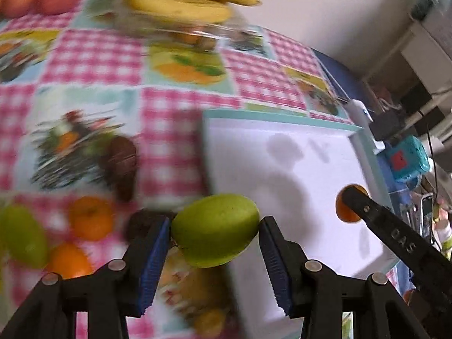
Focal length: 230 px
The way the green mango must go, vertically in the frame, to land at the white tray near 284,166 is up.
With respect to the white tray near 284,166, the green mango is positioned to the left in the frame.
Relative to the white tray near 284,166, the green mango in camera depth is closer.
